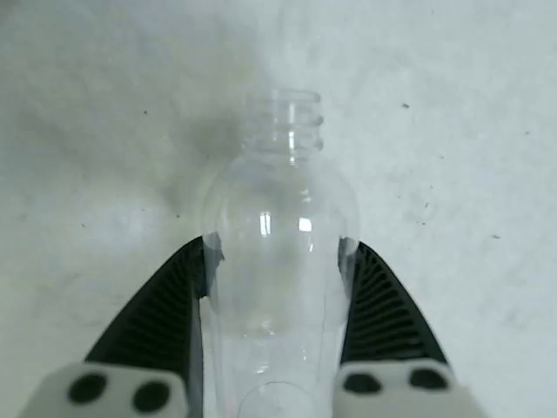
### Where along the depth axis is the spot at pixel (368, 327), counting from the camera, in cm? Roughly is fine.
Approximately 10 centimetres.

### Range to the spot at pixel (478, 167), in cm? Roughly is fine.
Approximately 14 centimetres.

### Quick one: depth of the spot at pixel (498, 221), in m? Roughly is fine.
Approximately 0.15 metres.

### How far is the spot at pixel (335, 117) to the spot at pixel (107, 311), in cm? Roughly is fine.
Approximately 11 centimetres.

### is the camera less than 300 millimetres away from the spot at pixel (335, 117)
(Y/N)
Y.

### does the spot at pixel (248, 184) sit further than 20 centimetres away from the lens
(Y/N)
N.

